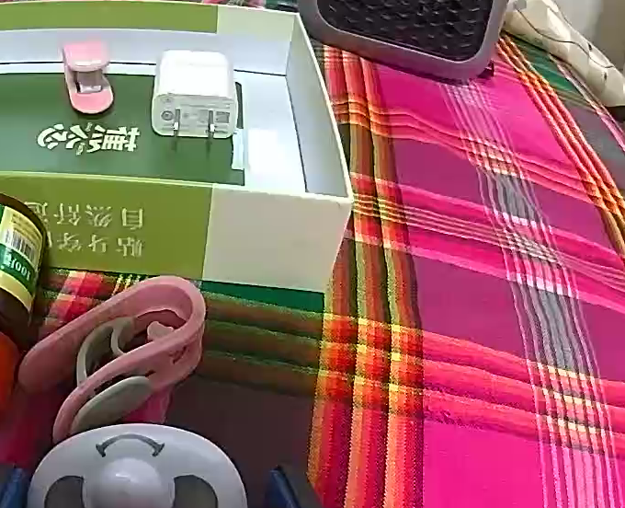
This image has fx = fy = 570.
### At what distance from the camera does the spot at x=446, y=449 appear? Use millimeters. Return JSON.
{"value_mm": 142}

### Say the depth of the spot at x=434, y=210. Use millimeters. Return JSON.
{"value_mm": 217}

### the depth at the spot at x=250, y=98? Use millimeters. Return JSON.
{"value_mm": 248}

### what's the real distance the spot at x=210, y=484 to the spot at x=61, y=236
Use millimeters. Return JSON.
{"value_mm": 83}

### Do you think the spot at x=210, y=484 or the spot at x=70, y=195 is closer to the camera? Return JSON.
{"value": "spot at x=210, y=484"}

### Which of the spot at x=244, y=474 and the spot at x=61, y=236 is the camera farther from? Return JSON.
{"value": "spot at x=61, y=236"}

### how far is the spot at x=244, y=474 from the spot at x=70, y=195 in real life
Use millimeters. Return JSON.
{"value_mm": 83}

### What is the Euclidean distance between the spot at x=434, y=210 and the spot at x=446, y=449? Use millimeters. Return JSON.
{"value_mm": 101}

